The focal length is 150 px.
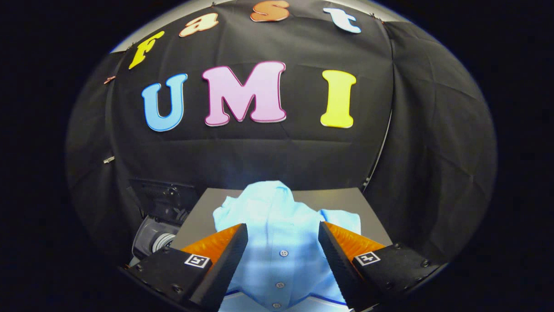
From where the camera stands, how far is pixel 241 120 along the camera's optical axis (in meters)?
0.593

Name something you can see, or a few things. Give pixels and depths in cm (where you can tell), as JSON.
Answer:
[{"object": "grey counter", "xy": [202, 215], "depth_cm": 24.7}, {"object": "light blue shirt", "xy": [279, 234]}]

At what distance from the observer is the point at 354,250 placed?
0.250 ft

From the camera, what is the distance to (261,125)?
601mm

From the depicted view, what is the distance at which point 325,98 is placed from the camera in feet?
1.824

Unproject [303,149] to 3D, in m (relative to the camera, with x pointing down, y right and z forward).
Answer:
(-0.034, 0.117, 0.642)

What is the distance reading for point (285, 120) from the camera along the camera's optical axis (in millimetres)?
595

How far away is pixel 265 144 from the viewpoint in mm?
633

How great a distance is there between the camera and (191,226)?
0.714 feet

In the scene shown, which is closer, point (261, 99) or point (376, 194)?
point (261, 99)

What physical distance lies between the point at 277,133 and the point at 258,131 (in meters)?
0.079

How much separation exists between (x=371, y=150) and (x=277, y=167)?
0.480m

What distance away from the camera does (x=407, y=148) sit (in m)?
0.475

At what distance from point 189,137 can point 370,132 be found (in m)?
0.851

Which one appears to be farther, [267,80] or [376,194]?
[376,194]

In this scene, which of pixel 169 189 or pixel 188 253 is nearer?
pixel 188 253

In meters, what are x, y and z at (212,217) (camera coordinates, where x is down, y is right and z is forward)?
(0.134, -0.126, 0.246)

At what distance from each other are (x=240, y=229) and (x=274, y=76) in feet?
1.968
